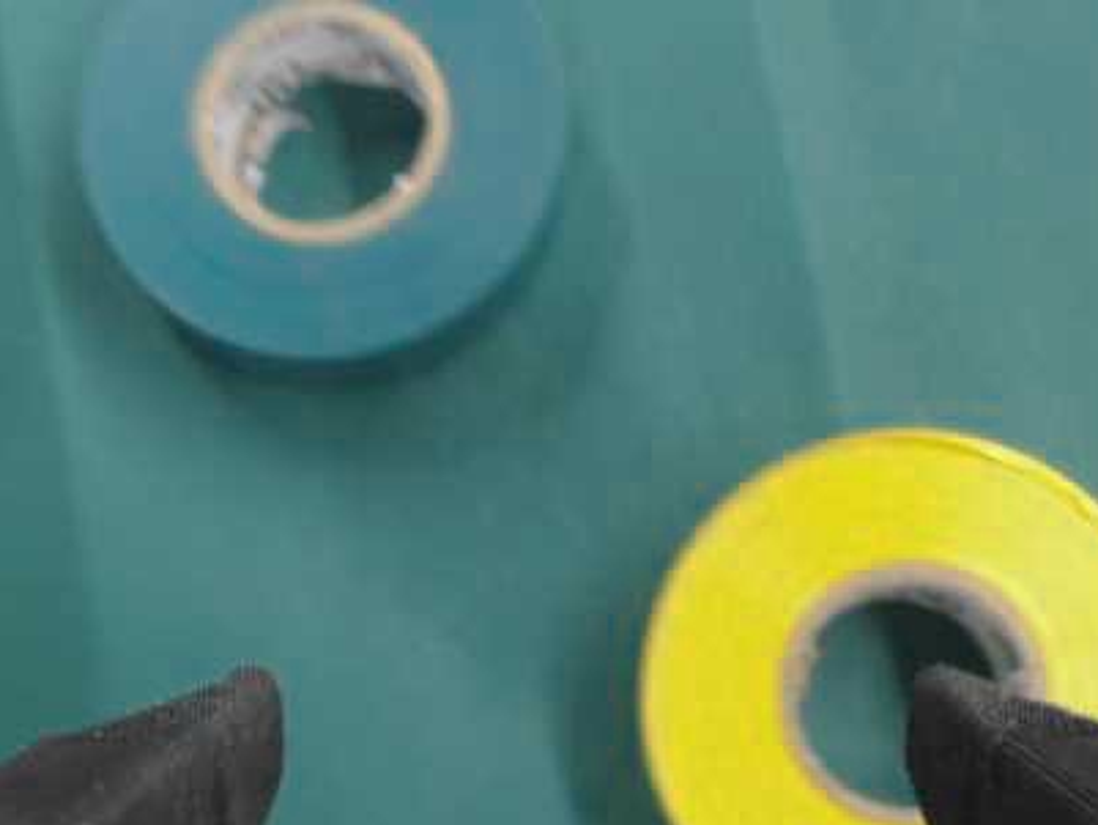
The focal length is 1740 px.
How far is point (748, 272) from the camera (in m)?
0.265
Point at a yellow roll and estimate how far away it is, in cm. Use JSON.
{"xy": [743, 689], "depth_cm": 23.9}
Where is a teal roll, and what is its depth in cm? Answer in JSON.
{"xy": [321, 289], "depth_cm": 25.0}
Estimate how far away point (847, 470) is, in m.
0.242
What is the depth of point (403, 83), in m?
0.263
